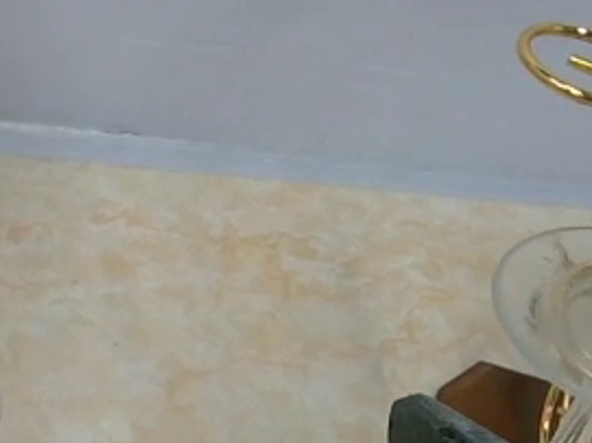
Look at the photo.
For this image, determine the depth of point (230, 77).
66.8 cm
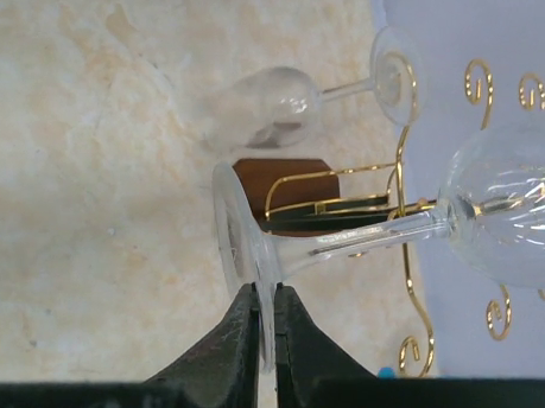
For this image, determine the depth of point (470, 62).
71.5 cm
